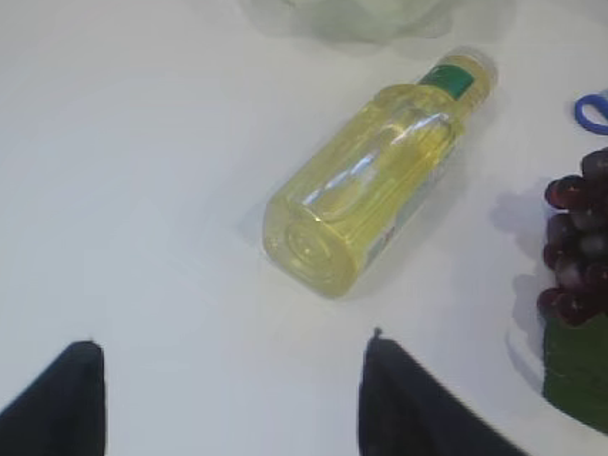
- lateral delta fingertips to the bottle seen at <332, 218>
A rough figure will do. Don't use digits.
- Two inches right.
